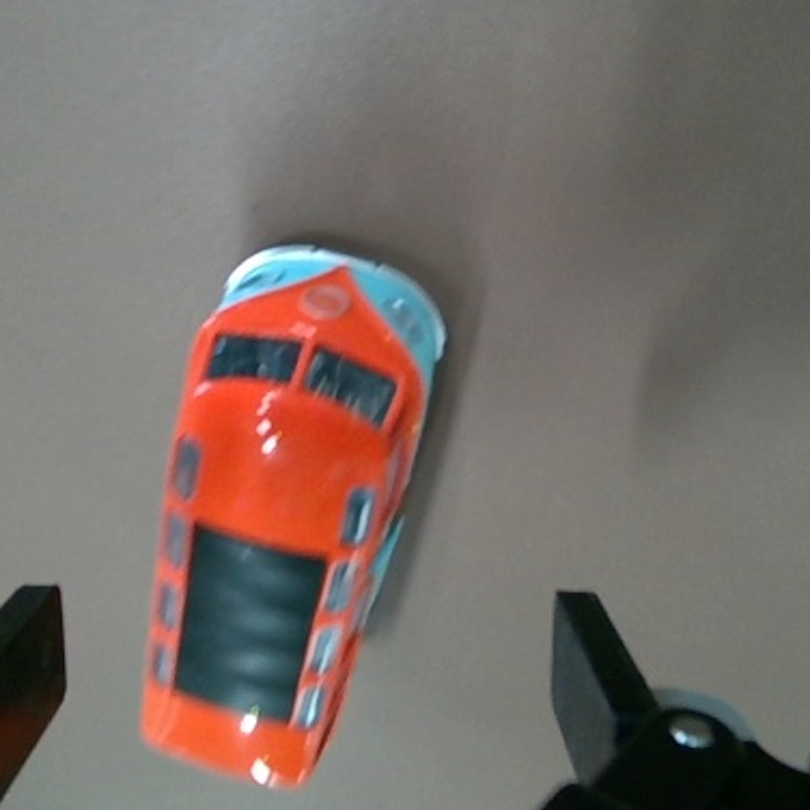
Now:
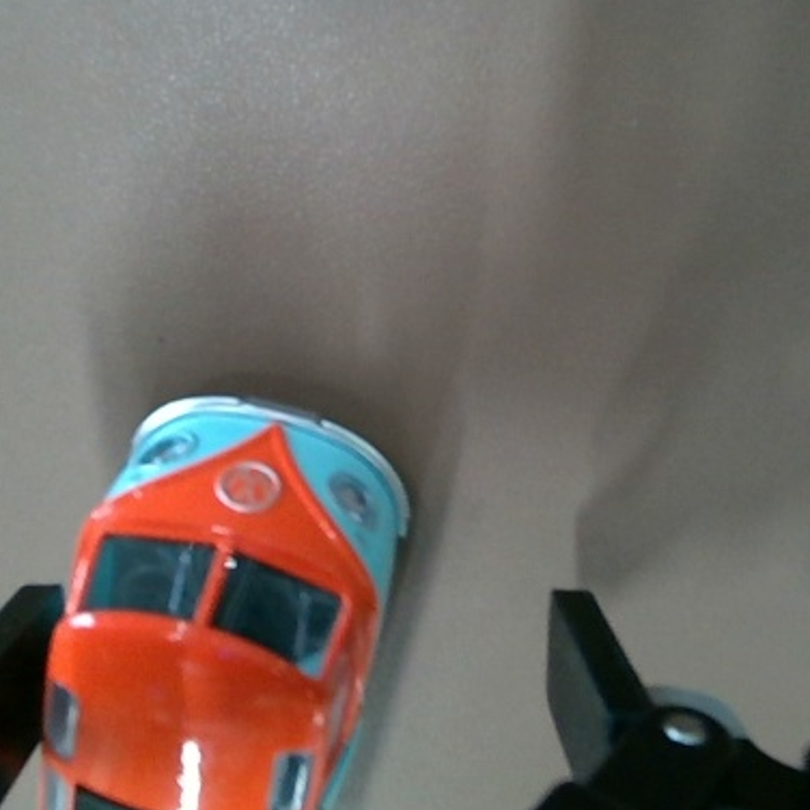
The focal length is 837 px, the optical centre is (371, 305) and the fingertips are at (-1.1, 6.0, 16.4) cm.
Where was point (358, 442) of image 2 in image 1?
[406, 283]
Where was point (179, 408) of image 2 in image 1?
[268, 254]
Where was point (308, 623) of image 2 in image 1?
[372, 394]
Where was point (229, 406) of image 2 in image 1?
[306, 252]
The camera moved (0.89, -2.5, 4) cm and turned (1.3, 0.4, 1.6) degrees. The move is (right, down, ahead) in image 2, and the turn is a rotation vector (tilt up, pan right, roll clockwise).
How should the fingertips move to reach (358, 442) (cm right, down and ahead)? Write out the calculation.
Same point in image 1: (406, 283)
Lens distortion: small
Without the rotation = (406, 283) rotated by (-1.3, -0.4, -1.6) degrees = (400, 301)
Disparity in y = 301 − 442 = -141 px
Pixels from centre = 301 − 305 = -4 px
Depth = (focal length × move down − pixels from centre × move ahead) ÷ disparity = (837 × (-2.5) − (-4) × 4) ÷ (-141) = (-2092.5 − (-16)) ÷ (-141) = -2076.5 ÷ (-141) = 14.7 cm
Right of the camera = (x − centre x) × depth ÷ focal length = (358 − 371) × 14.7 ÷ 837 = -0.2 cm
Down from the camera = (y − centre y) × depth ÷ focal length = (442 − 305) × 14.7 ÷ 837 = 2.4 cm
Offset = (right, down, depth) − fingertips = (-0.2, 2.4, 14.7) − (-1.1, 6.0, 16.4) = (0.9, -3.6, -1.7) cm
Would the fingertips close on that exact spot? no
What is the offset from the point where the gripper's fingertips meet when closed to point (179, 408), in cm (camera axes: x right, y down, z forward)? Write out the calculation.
Same point in image 1: (268, 254)
Lens distortion: small
Without the rotation = (268, 254) rotated by (-1.3, -0.4, -1.6) degrees = (261, 276)
Disparity in y = 276 − 408 = -132 px
Pixels from centre = 276 − 305 = -29 px
Depth = (focal length × move down − pixels from centre × move ahead) ÷ disparity = (837 × (-2.5) − (-29) × 4) ÷ (-132) = (-2092.5 − (-116)) ÷ (-132) = -1976.5 ÷ (-132) = 15.0 cm
Right of the camera = (x − centre x) × depth ÷ focal length = (179 − 371) × 15.0 ÷ 837 = -3.4 cm
Down from the camera = (y − centre y) × depth ÷ focal length = (408 − 305) × 15.0 ÷ 837 = 1.8 cm
Offset = (right, down, depth) − fingertips = (-3.4, 1.8, 15.0) − (-1.1, 6.0, 16.4) = (-2.3, -4.2, -1.4) cm
Would the fingertips close on that exact spot? no
